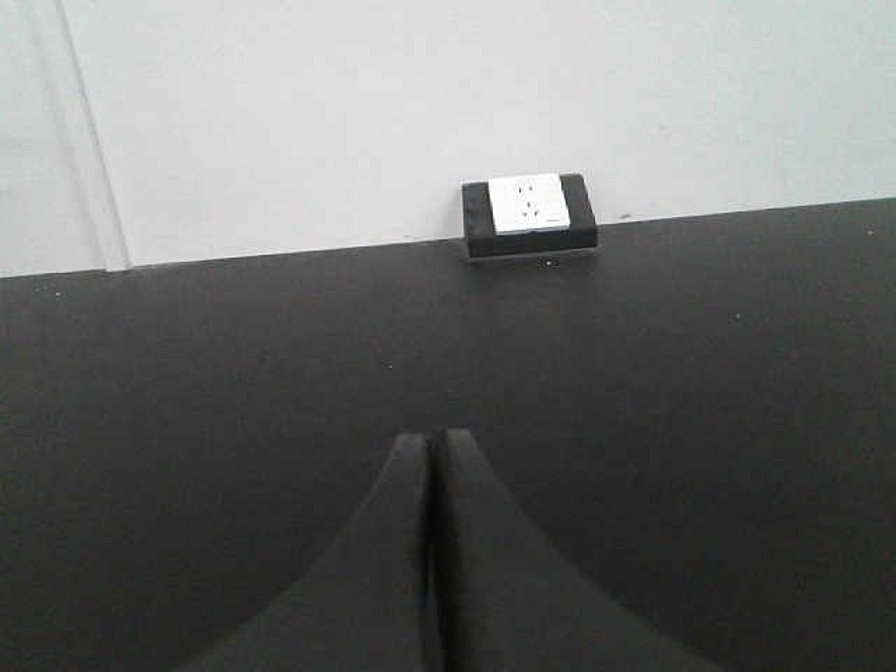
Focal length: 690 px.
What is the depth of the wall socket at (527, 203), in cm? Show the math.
Actual span ~ 8.6 cm
Endpoints: (491, 207), (565, 200)
Span in the image = sqrt((565 - 491)**2 + (207 - 200)**2) = 74 px
Depth = focal length * actual span / span in the image = 690 * 8.6 / 74 = 80.2 cm
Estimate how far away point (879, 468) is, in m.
0.38
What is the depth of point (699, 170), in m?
0.85
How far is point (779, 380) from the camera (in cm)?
47.5
